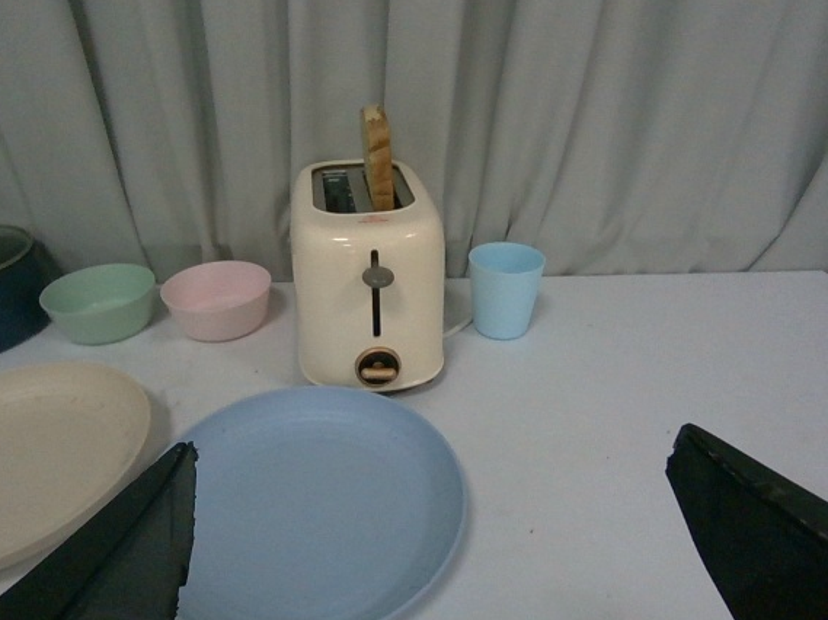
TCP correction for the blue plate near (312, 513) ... Left 5 cm; down 26 cm
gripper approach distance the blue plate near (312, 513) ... 22 cm
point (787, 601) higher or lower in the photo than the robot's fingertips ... Lower
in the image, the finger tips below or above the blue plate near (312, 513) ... Above
